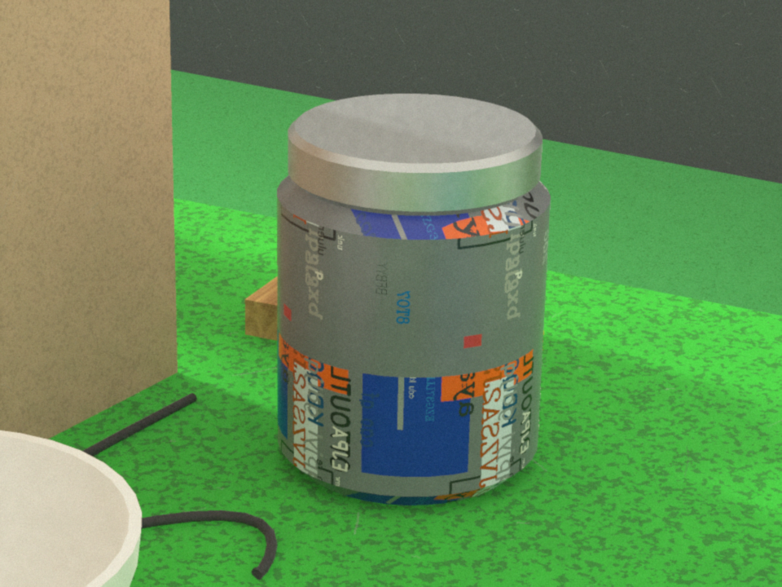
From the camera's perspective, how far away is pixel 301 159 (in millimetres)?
548

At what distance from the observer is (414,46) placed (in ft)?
13.268

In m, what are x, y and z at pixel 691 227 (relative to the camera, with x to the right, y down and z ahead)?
(0.533, -0.118, 3.479)

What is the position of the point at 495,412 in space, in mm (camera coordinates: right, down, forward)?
(30, 34, 562)

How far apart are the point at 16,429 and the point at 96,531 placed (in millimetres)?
109

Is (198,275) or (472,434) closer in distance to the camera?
(472,434)

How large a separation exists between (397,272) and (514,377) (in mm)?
52

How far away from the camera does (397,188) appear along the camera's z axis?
1.747 feet

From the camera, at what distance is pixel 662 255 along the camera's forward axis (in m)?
3.341

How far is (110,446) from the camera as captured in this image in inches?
23.65

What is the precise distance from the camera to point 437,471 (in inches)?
22.08

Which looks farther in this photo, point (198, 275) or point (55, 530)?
point (198, 275)

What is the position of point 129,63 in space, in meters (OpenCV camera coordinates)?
(-0.080, -0.070, 0.600)

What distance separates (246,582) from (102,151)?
0.487 ft

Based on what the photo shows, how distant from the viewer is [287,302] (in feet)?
1.853

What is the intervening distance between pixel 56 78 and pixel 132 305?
87 mm

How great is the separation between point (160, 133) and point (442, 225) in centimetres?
12.5

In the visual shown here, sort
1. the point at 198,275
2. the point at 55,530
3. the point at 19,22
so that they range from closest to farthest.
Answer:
the point at 55,530
the point at 19,22
the point at 198,275

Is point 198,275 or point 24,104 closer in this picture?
point 24,104

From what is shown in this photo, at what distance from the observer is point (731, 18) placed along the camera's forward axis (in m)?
3.667

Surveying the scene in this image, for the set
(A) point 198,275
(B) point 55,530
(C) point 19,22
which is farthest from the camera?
(A) point 198,275

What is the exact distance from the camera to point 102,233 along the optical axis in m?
0.607

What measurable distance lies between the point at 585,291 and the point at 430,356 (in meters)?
0.195
